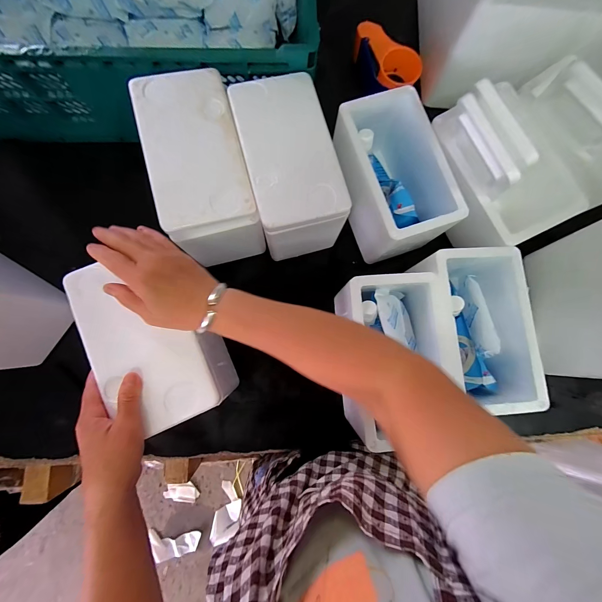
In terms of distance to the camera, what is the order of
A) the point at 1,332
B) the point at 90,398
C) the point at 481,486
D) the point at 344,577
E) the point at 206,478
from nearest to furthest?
1. the point at 481,486
2. the point at 344,577
3. the point at 90,398
4. the point at 1,332
5. the point at 206,478

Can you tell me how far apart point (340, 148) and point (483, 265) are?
11.38 inches

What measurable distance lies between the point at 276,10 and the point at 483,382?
74.1 cm

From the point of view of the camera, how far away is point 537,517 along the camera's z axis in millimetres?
137

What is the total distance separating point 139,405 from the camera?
0.310m

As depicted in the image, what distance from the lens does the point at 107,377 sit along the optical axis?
317 millimetres

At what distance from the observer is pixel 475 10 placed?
40.8 cm

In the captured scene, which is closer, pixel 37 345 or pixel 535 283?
pixel 37 345

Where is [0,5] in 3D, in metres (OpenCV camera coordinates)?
(-0.502, -0.494, 0.452)

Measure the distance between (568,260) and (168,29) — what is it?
793 mm

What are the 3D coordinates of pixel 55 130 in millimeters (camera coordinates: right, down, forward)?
(-446, -311, 493)

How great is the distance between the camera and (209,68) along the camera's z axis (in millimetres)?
374

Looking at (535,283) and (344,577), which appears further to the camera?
(535,283)

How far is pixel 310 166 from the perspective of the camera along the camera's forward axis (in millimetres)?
370

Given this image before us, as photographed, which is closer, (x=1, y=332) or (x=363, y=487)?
(x=363, y=487)

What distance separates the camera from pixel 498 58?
0.462 metres

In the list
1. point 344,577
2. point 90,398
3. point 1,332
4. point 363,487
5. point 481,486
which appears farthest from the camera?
point 1,332

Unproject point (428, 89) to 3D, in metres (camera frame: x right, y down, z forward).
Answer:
(0.254, -0.422, 0.540)

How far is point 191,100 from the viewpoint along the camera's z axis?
36.8 centimetres

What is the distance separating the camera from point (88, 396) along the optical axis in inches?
12.26

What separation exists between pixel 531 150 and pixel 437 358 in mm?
268

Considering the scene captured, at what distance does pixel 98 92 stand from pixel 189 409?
50.4 cm

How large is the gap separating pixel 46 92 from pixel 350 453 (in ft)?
2.325
